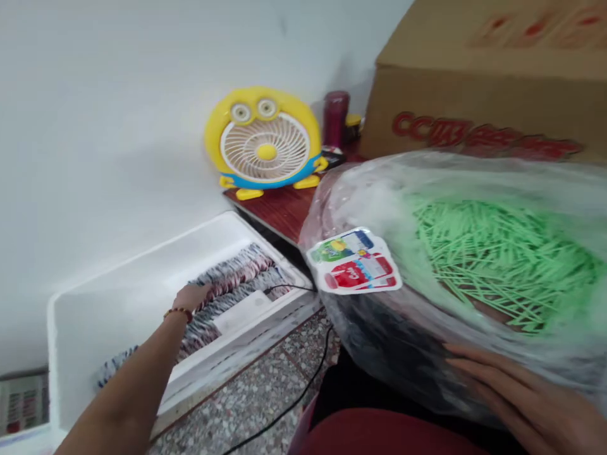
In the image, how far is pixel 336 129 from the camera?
57.5cm

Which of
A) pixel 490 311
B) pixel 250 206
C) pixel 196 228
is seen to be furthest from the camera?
pixel 196 228

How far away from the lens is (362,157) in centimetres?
63.8

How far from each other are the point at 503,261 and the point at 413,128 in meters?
0.387

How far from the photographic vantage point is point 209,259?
66.2cm

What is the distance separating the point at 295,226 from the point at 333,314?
0.806 feet

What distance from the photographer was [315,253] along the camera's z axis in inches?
15.49

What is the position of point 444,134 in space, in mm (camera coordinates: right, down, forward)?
(275, -242, 416)

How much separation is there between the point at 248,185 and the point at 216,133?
15.8 cm

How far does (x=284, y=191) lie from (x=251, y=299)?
396mm

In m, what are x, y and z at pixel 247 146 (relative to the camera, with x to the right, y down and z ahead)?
(-0.116, -0.219, 0.396)

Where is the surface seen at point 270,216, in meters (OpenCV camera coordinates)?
(-0.084, -0.035, 0.489)

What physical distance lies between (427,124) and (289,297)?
55.9 centimetres

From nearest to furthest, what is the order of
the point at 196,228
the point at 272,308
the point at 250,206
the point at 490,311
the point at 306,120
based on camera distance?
the point at 490,311
the point at 306,120
the point at 272,308
the point at 250,206
the point at 196,228

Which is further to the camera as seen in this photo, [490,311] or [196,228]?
[196,228]

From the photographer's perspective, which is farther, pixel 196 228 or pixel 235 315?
pixel 196 228

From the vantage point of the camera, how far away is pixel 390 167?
366mm

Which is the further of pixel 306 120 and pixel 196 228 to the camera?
pixel 196 228

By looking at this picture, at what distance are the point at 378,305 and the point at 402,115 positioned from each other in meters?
0.509

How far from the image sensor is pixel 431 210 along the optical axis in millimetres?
406

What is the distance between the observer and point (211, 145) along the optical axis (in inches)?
15.56

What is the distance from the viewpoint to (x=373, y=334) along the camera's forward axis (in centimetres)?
34.6

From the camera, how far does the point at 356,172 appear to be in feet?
1.222
